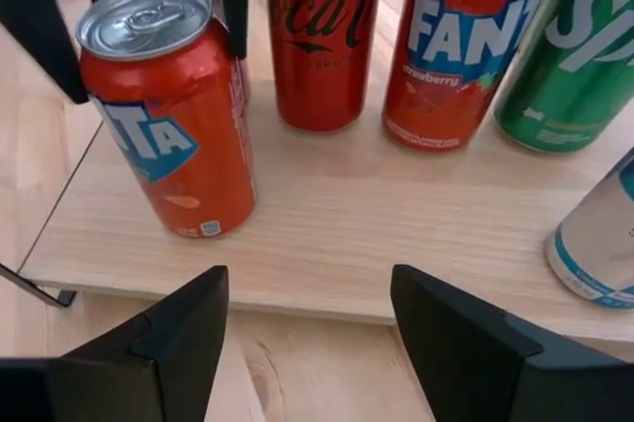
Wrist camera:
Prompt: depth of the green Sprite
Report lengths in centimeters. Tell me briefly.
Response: 20 centimetres or so.

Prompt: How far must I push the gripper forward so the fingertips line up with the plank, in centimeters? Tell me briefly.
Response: Something like 11 centimetres.

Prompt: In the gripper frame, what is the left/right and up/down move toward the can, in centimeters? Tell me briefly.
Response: Shift it 6 centimetres to the left and 3 centimetres up.

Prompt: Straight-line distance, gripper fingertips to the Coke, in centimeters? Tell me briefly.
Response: I'd put it at 16 centimetres.

